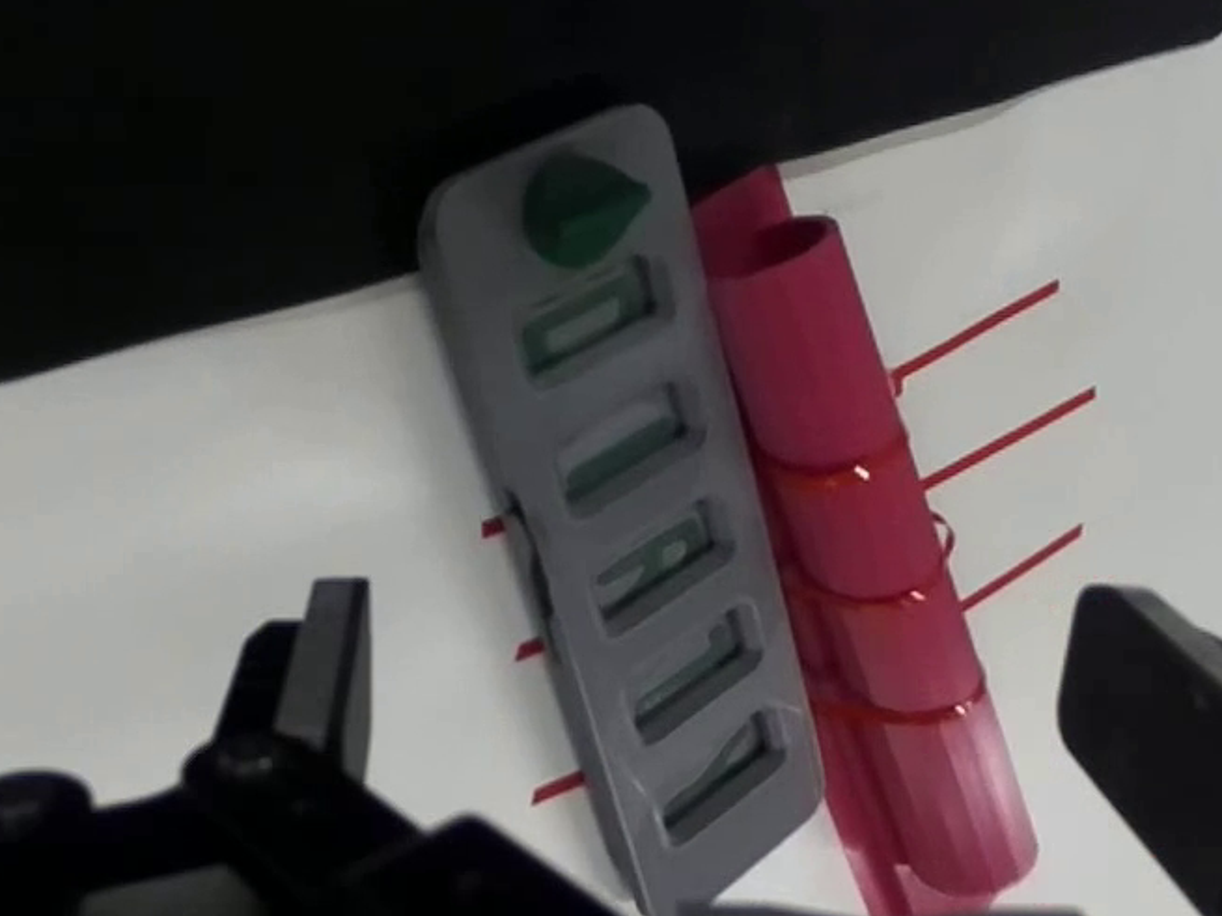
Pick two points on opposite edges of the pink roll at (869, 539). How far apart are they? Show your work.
Physical size ~ 3.1 cm
Opposite edges: (781, 565), (939, 520)
Size in the image = sqrt((939 - 781)**2 + (565 - 520)**2) = 164 px
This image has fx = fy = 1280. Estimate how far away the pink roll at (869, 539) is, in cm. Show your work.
Distance from the camera = focal length * physical size / size in the image = 1280 * 3.1 / 164 = 24.2 cm
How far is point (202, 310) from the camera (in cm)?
18.9
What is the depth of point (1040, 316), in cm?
30.2
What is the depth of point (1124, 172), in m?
0.313
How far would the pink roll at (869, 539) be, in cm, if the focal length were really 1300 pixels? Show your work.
Distance from the camera = focal length * physical size / size in the image = 1300 * 3.1 / 164 = 24.6 cm
